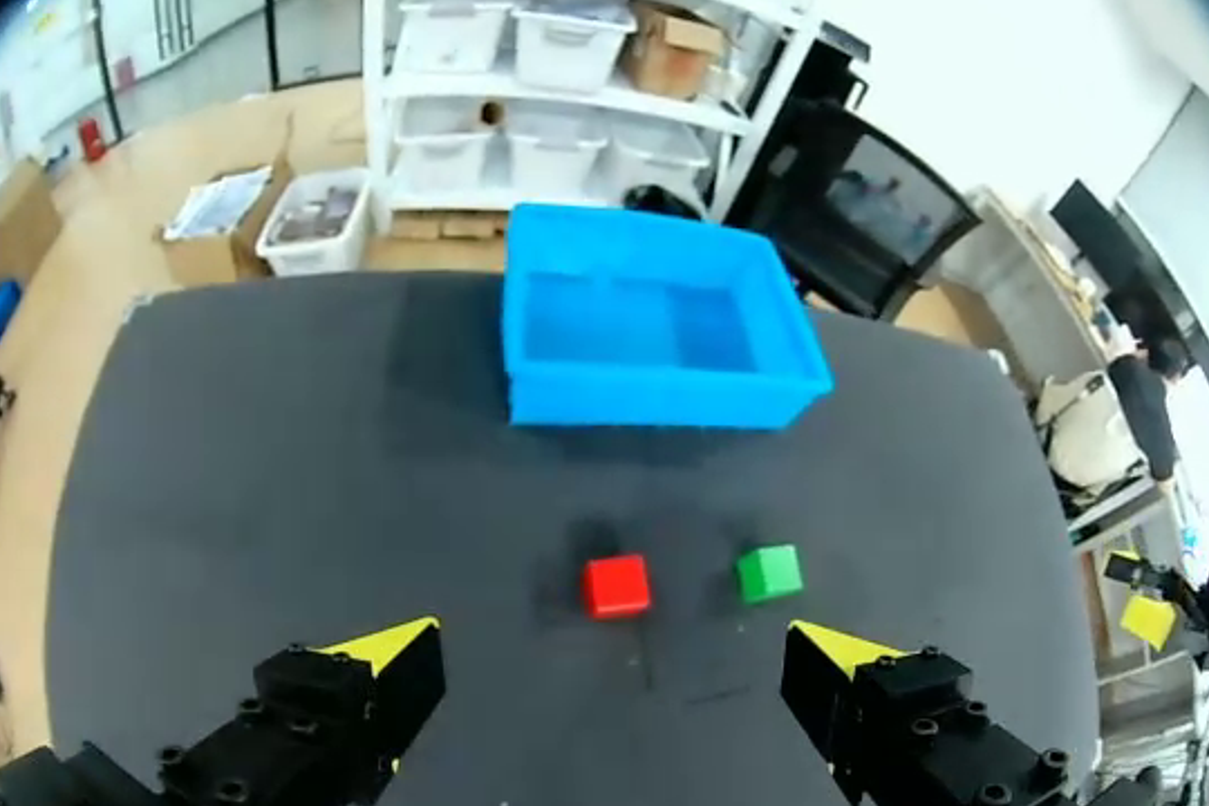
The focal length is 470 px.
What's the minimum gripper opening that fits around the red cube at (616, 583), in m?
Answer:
Somewhere near 0.037 m.
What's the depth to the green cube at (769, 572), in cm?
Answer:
About 28.4 cm from the camera.
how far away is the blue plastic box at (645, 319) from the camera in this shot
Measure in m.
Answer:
Around 0.393 m.
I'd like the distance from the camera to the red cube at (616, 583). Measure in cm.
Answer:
25.9 cm or so.
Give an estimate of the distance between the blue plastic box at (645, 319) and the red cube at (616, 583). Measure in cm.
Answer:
Close to 23.2 cm.
